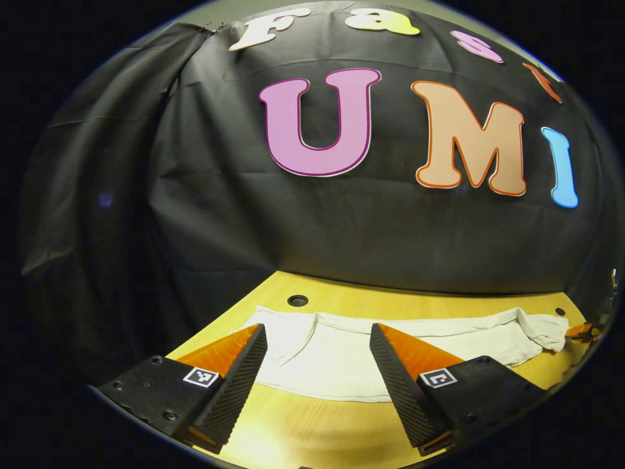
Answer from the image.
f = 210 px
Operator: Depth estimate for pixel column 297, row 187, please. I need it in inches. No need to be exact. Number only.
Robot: 19
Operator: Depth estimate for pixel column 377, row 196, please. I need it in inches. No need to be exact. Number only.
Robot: 17
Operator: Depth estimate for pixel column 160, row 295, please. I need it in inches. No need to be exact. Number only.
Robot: 24
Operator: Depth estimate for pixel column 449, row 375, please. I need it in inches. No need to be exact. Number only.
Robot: 2
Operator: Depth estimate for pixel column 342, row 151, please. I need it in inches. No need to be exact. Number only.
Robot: 16
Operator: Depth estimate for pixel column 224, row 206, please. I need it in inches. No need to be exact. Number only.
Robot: 22
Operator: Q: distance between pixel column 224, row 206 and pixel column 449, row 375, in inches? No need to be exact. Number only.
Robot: 25
